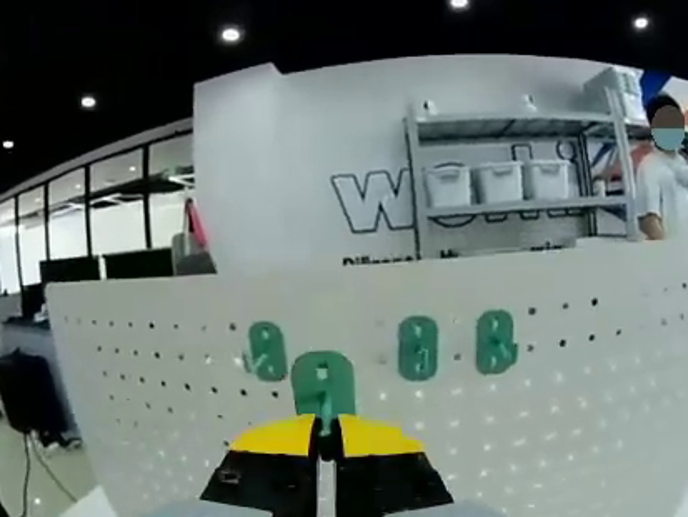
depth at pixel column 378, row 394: 22.7 cm.
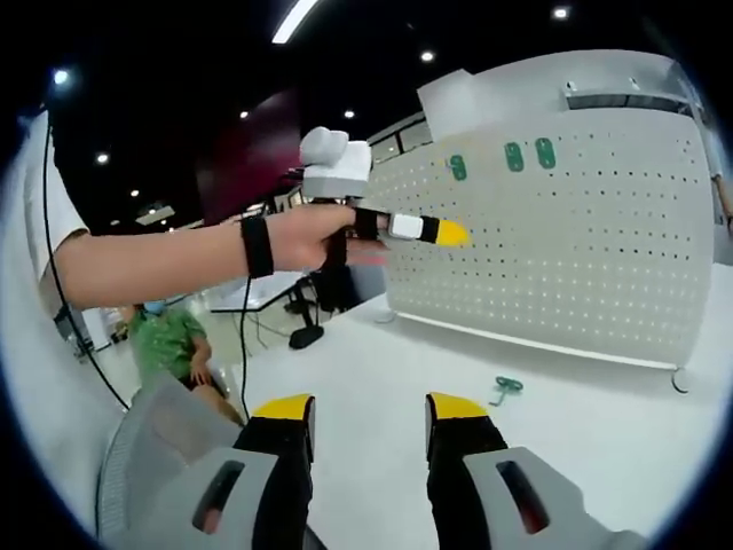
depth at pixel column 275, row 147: 64.1 cm.
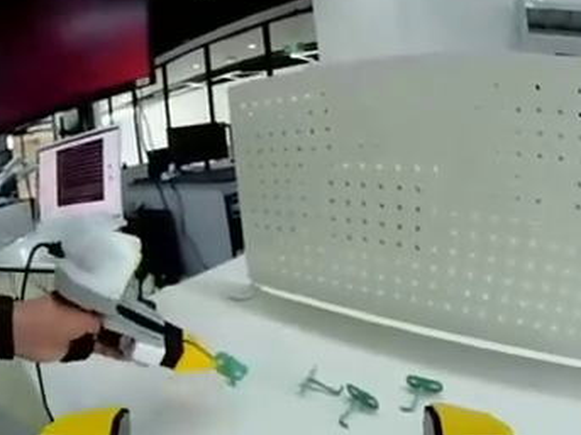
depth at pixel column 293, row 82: 50.2 cm.
